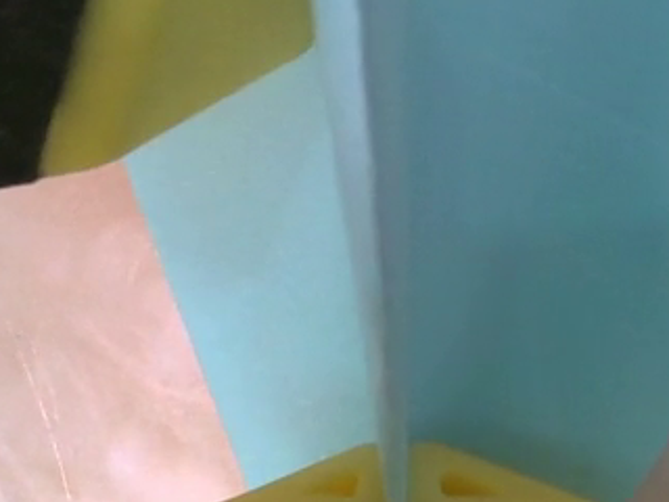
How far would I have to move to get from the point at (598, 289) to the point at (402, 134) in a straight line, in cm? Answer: roughly 2.7 centimeters
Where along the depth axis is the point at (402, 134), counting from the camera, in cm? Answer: 9.2 centimeters from the camera.
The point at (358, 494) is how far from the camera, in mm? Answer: Estimated at 80 millimeters.
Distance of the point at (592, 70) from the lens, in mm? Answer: Its depth is about 84 millimeters.
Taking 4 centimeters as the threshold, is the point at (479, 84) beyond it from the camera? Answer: Yes.
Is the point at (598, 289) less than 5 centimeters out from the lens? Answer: No.
